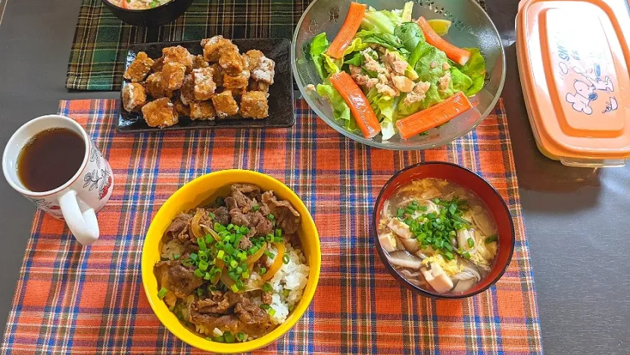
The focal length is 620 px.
Operator: What's the range from the camera to the black rectangular plate? Tell me briefly.
Robot: Somewhere near 65.0 cm.
Operator: how long is the thing, the black rectangular plate
Tell me briefly.
Robot: I'd put the black rectangular plate at 17.1 cm.
Operator: How long would the white mug with floral pattern at x=74, y=190 be if I held it up to a ruler? Tell me briefly.
Robot: close to 11.4 cm
Operator: distance camera the red lacquer soup bowl at x=468, y=185
Tell me briefly.
Robot: 54.5 cm or so.
Operator: Grasp planning: width of the white mug with floral pattern at x=74, y=190? Tell me briefly.
Robot: Probably around 7.0 cm.
